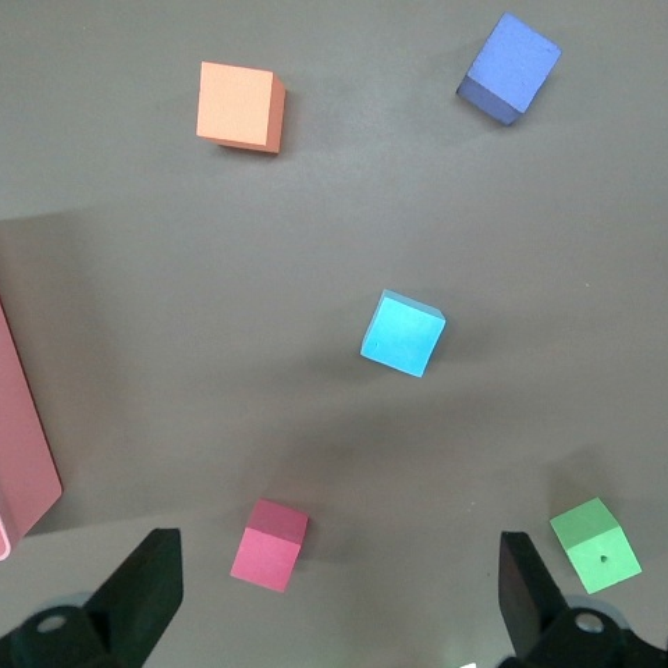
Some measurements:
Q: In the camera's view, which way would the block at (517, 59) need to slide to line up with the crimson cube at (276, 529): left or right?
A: Left
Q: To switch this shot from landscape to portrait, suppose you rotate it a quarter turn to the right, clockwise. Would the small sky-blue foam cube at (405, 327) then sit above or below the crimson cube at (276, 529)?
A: Below
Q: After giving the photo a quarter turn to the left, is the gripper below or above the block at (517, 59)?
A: Below
